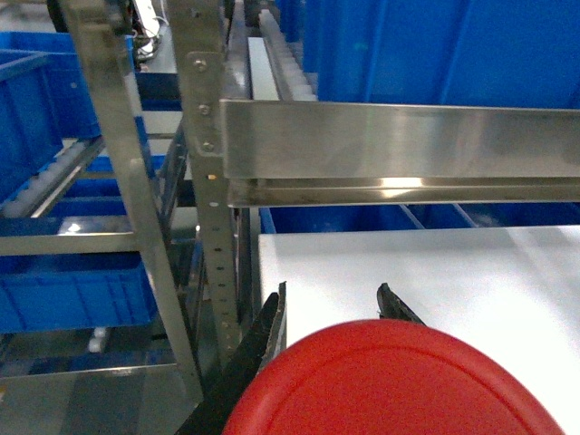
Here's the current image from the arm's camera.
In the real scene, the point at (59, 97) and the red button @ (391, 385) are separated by 80 centimeters, point to point.
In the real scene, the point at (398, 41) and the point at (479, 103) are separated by 10 centimeters, point to point.
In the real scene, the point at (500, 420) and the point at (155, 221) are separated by 51 centimeters, point to point.
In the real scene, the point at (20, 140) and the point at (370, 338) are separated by 65 centimeters, point to point.
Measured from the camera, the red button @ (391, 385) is 7 centimeters away.
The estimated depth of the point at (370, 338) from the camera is 7 centimeters.
